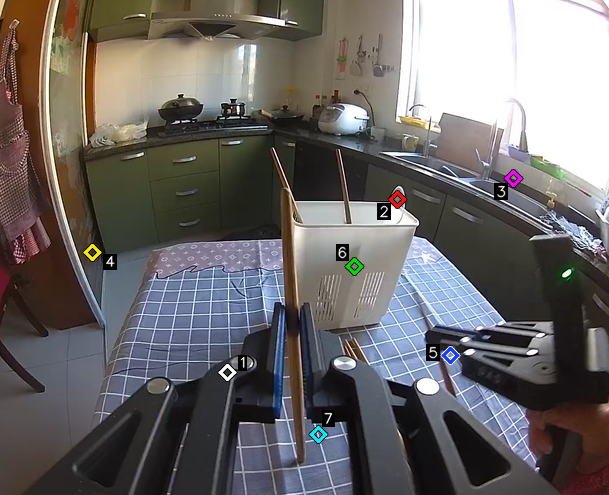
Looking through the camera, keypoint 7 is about 0.215 metres away.
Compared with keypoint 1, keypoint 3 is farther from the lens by 0.926 metres.
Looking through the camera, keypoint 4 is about 1.175 metres away.
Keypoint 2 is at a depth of 0.311 metres.
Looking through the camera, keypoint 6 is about 0.287 metres away.
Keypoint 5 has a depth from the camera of 0.303 metres.
